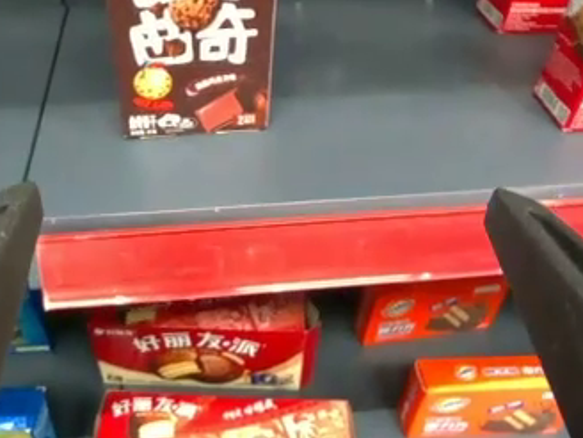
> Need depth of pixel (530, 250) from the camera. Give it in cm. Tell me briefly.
Roughly 11.2 centimeters.
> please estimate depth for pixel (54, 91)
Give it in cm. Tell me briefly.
The depth is 35.2 centimeters.
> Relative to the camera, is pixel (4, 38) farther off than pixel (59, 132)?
Yes.
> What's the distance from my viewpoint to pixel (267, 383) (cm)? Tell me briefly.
It's about 59.4 centimeters away.
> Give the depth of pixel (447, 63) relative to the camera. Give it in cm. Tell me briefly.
Around 37.8 centimeters.
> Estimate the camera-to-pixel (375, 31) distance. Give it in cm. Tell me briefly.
It's about 41.0 centimeters away.
